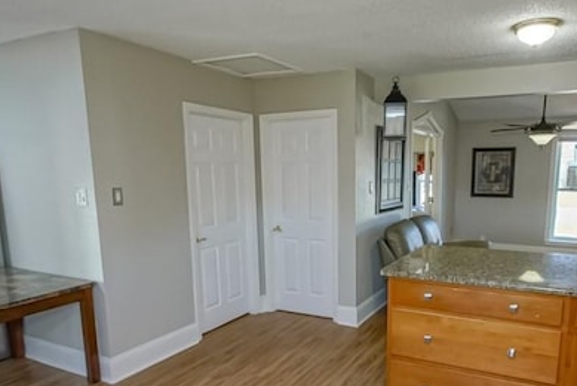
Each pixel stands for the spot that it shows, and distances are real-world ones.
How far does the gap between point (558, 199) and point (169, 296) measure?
20.2 feet

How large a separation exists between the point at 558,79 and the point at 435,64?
1071 millimetres

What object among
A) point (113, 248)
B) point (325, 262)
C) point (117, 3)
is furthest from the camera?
point (325, 262)

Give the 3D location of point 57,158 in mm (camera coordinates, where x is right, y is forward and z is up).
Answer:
(-1561, 3217, 219)

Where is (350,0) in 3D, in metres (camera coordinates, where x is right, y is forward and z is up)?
(0.35, 2.30, 1.01)

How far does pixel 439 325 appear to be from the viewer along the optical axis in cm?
213

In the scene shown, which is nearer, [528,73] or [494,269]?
[494,269]

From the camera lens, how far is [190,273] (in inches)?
146

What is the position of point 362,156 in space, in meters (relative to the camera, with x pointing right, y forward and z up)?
(0.73, 3.98, 0.34)

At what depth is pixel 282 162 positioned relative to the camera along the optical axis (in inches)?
169

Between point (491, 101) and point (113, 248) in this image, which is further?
point (491, 101)

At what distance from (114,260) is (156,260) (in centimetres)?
36

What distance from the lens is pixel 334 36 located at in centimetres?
291

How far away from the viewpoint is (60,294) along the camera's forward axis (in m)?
2.93

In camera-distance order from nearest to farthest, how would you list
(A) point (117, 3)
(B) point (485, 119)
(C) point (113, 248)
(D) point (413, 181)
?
(A) point (117, 3) → (C) point (113, 248) → (D) point (413, 181) → (B) point (485, 119)

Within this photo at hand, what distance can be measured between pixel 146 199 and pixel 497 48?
2881mm

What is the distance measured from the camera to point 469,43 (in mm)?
2987

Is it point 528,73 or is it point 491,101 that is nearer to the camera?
point 528,73

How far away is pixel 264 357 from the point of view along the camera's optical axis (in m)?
3.37

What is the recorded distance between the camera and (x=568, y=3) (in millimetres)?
2183

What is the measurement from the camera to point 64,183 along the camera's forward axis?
320 centimetres

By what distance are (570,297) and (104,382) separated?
3064 millimetres

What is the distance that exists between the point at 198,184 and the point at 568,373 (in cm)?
308
